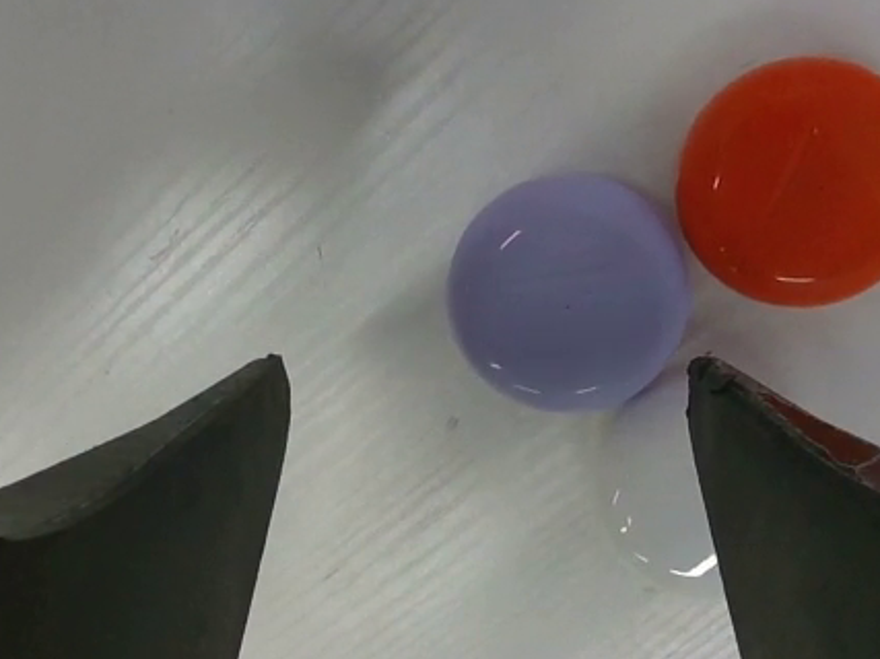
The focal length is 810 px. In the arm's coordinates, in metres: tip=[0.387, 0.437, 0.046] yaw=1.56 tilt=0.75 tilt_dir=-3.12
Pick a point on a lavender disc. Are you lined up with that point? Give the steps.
Lavender disc: at (569, 291)
Spot straight below the gripper: (488, 360)
Gap right in the picture ≈ 0.016 m
Gap up in the picture ≈ 0.014 m
Picture right, in the arm's axes = (cos(yaw), sin(yaw)) = (cos(1.56), sin(1.56)) = (0.011, 1.000)
Picture up, in the arm's axes = (-sin(yaw), cos(yaw)) = (-1.000, 0.011)
Move = gap right × picture right + gap up × picture up = 0.016 × (0.011, 1.000) + 0.014 × (-1.000, 0.011) = (-0.014, 0.016) m
New position = tip + move = (0.387, 0.437) + (-0.014, 0.016) = (0.373, 0.453) m
Length of the move = √((-0.014)² + 0.016²) = 0.021 m
Lined up (within 0.02 m)? 0.021 ≥ 0.02, so no
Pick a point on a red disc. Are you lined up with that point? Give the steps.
Red disc: at (806, 180)
Spot straight below the gripper: (488, 360)
Gap right in the picture ≈ 0.060 m
Gap up in the picture ≈ 0.036 m
Picture right, in the arm's axes = (cos(yaw), sin(yaw)) = (cos(1.56), sin(1.56)) = (0.011, 1.000)
Picture up, in the arm's axes = (-sin(yaw), cos(yaw)) = (-1.000, 0.011)
Move = gap right × picture right + gap up × picture up = 0.060 × (0.011, 1.000) + 0.036 × (-1.000, 0.011) = (-0.035, 0.060) m
New position = tip + move = (0.387, 0.437) + (-0.035, 0.060) = (0.352, 0.497) m
Length of the move = √((-0.035)² + 0.060²) = 0.069 m
Lined up (within 0.02 m)? 0.069 ≥ 0.02, so no
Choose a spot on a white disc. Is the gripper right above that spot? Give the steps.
White disc: at (662, 524)
Spot straight below the gripper: (488, 360)
Gap right in the picture ≈ 0.039 m
Gap up in the picture ≈ -0.043 m
Picture right, in the arm's axes = (cos(yaw), sin(yaw)) = (cos(1.56), sin(1.56)) = (0.011, 1.000)
Picture up, in the arm's axes = (-sin(yaw), cos(yaw)) = (-1.000, 0.011)
Move = gap right × picture right + gap up × picture up = 0.039 × (0.011, 1.000) + (-0.043) × (-1.000, 0.011) = (0.043, 0.039) m
New position = tip + move = (0.387, 0.437) + (0.043, 0.039) = (0.430, 0.476) m
Length of the move = √(0.043² + 0.039²) = 0.058 m
Lined up (within 0.02 m)? 0.058 ≥ 0.02, so no
